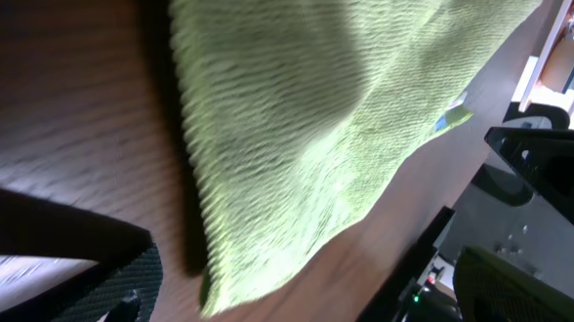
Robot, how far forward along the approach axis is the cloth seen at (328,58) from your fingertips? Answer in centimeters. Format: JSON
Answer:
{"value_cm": 3.9}
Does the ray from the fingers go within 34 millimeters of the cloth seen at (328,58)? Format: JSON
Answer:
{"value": false}
